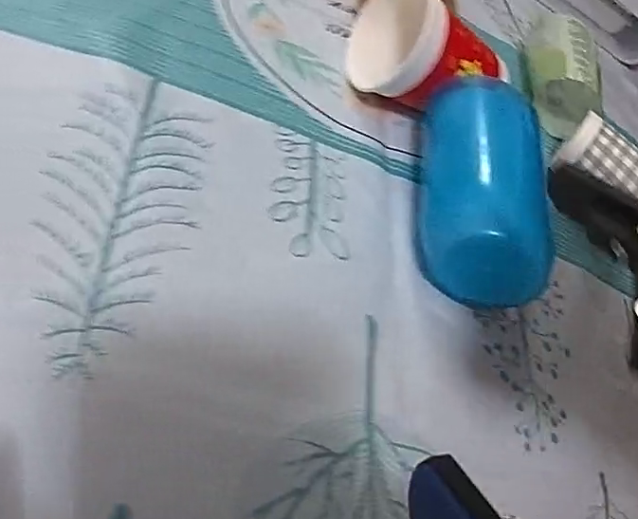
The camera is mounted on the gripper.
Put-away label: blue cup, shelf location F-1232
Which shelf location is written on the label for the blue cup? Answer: The label gives the shelf location as F-1232.
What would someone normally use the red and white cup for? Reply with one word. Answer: Drinking
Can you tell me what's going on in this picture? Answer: Several cups in different colours lie together on a white cloth decorated with teal leaf patterns, with dark gripper parts at the edges.
How long would a straight line from the red cup seen at [416, 47] to the blue cup seen at [483, 199] be in centimeters? Answer: about 9.5 cm
I'd like to know which is nearer the camera: the checked cup seen at [620, 166] or the red cup seen at [416, 47]. Answer: the red cup
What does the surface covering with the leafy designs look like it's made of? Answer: Fabric
